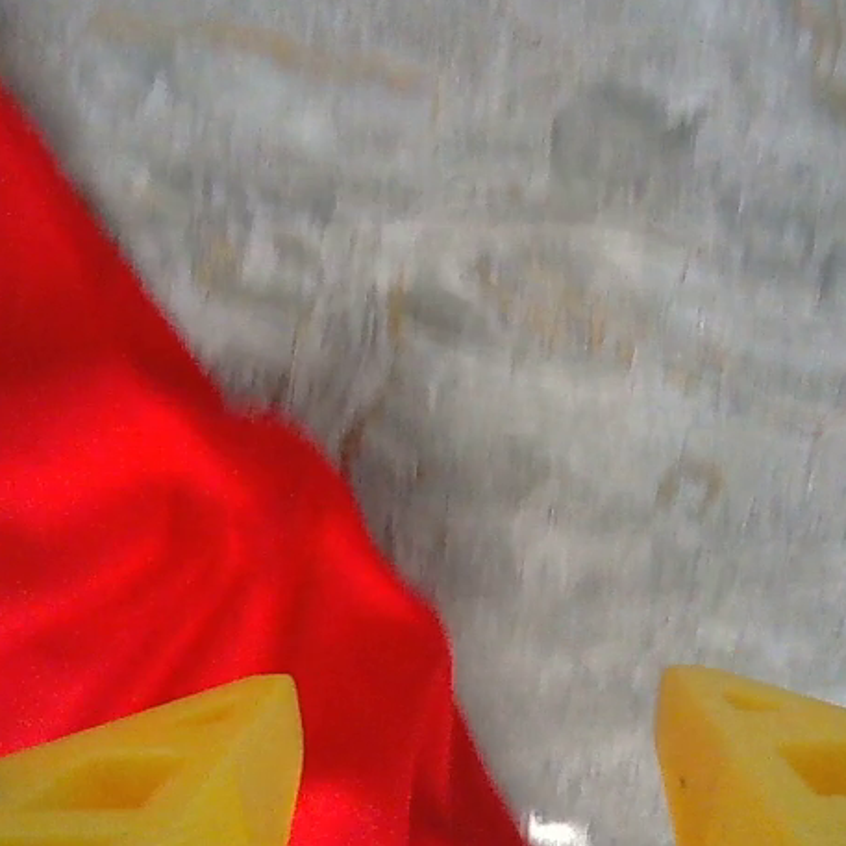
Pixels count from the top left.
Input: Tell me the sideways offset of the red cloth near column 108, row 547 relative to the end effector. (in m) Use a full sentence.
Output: The side-to-side move that centers the gripper on the red cloth near column 108, row 547 is 0.074 metres to the left.
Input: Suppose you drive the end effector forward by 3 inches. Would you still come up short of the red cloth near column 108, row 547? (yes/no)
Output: No
